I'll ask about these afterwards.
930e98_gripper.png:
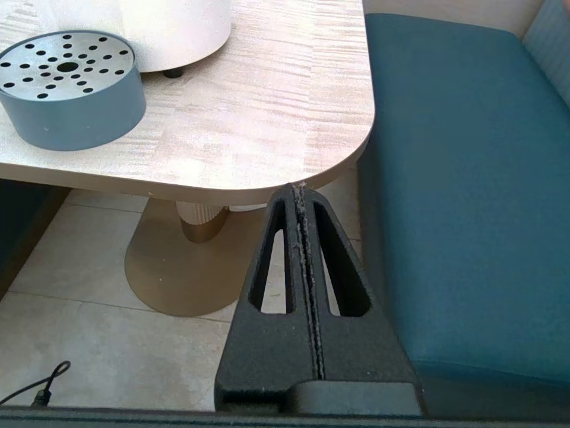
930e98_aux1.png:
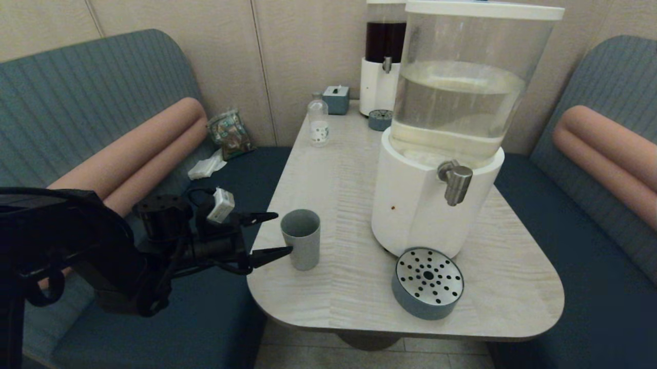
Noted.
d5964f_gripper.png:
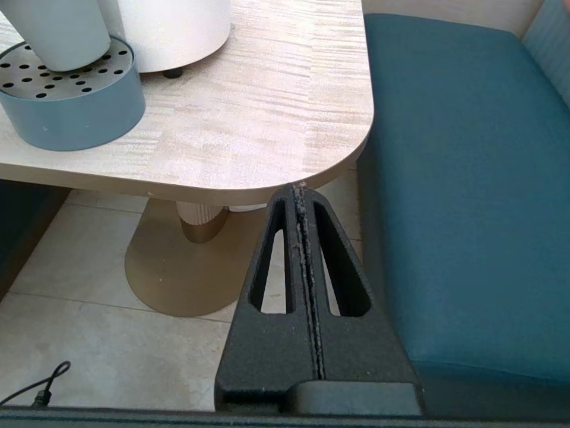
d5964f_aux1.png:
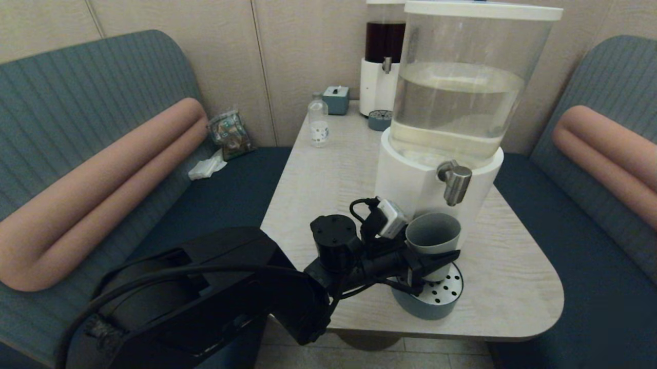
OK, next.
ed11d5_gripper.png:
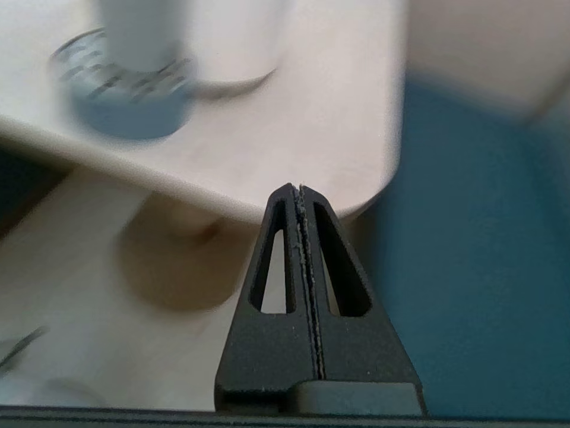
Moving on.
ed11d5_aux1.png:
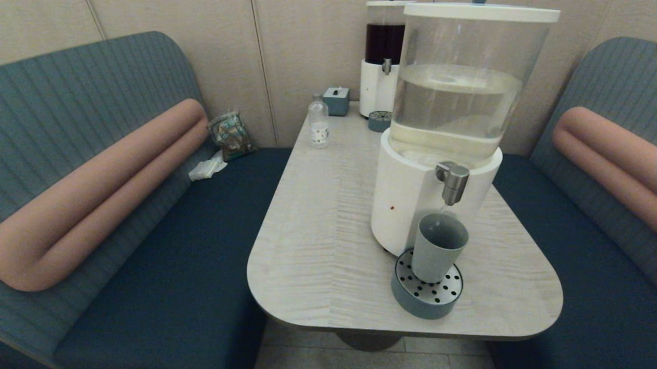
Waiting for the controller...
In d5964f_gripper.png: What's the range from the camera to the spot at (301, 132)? 360 millimetres.
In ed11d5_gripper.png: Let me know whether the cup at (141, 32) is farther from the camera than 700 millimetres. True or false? False.
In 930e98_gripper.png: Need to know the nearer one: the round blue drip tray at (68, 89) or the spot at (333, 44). The round blue drip tray at (68, 89).
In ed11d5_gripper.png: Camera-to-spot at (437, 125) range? 1128 millimetres.
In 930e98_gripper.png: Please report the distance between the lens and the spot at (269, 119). 371 millimetres.
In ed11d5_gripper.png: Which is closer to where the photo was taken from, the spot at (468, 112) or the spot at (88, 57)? The spot at (88, 57).
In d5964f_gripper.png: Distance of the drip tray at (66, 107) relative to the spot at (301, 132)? 200 millimetres.
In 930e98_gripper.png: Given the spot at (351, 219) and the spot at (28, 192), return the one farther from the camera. The spot at (351, 219).
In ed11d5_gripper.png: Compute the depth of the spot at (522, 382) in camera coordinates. 636 millimetres.
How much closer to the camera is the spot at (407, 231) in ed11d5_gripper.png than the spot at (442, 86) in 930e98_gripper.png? 192 millimetres.
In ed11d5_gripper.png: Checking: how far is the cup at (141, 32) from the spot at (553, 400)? 782 millimetres.
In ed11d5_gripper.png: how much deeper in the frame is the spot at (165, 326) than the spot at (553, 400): 334 millimetres.
